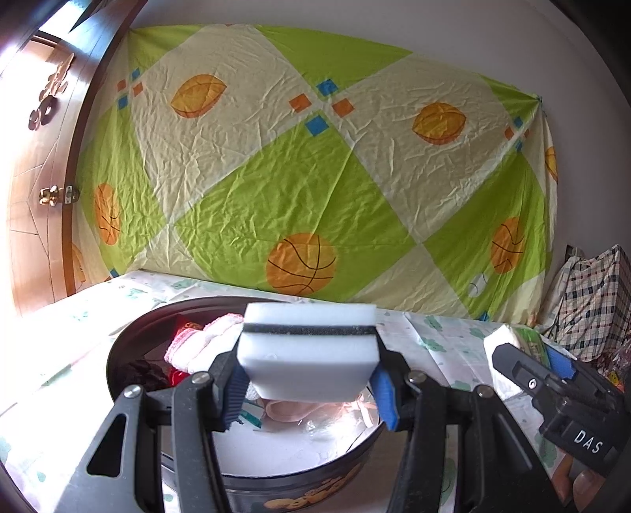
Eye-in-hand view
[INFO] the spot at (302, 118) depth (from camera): 421 mm
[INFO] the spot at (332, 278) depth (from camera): 517 mm
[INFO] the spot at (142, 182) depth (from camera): 453 mm
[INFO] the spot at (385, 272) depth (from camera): 515 mm
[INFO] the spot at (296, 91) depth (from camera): 406 mm
